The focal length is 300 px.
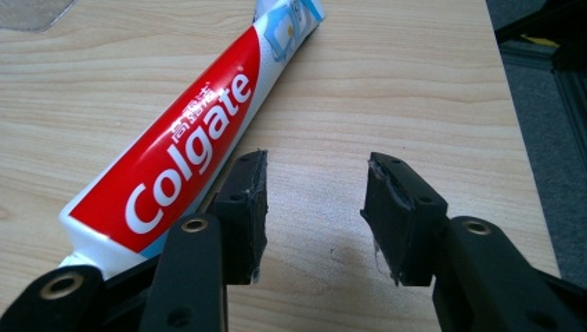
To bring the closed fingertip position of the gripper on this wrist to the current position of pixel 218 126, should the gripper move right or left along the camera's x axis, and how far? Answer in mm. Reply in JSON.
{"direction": "left", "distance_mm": 37}

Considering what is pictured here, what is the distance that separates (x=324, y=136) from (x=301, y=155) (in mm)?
16

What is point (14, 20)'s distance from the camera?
199 millimetres

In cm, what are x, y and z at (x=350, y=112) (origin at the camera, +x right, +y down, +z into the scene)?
(3.1, -2.8, 15.9)

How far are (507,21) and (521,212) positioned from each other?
1.400 m

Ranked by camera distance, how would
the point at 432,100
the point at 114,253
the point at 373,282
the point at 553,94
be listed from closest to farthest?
the point at 114,253 → the point at 373,282 → the point at 432,100 → the point at 553,94

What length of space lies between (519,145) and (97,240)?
180mm

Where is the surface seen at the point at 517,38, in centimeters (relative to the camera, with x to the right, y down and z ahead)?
(85.0, -48.5, 113.3)

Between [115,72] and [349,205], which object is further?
[115,72]

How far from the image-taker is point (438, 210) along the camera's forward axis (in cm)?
6.9

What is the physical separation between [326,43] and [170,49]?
3.89 inches

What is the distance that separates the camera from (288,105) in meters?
0.163

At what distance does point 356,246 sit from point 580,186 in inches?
41.33

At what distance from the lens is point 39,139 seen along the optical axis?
6.14 inches

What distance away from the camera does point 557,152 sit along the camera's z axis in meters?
0.890

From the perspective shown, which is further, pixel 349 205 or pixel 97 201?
pixel 349 205

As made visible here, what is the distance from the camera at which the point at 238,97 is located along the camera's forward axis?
0.121 metres

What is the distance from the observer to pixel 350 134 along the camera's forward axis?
152 mm

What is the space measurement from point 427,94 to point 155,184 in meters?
0.143

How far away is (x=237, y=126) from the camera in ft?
0.406

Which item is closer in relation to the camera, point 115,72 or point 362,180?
point 362,180

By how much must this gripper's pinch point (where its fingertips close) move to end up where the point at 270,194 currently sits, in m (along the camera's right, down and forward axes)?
(-0.019, 0.006, 0.024)

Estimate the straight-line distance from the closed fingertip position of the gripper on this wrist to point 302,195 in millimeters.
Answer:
24

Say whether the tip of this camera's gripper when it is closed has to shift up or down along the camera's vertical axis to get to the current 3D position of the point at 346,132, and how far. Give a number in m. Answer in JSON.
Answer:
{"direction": "up", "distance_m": 0.024}

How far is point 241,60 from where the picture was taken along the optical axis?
0.125m

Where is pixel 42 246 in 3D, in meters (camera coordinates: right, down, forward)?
(-0.106, 0.034, 0.126)

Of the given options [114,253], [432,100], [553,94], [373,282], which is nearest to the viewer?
[114,253]
